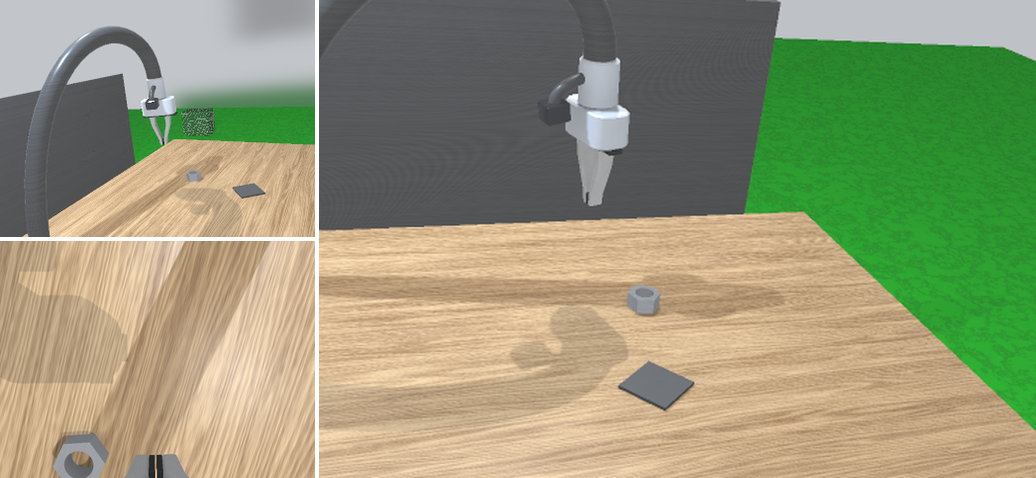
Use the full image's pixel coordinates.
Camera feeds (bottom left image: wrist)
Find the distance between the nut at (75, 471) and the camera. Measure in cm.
25.1
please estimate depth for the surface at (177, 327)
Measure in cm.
24.7
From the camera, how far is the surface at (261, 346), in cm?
24.9
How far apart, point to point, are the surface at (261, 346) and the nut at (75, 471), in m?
0.195
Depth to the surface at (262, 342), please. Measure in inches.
9.8
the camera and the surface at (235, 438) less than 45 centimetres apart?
Yes
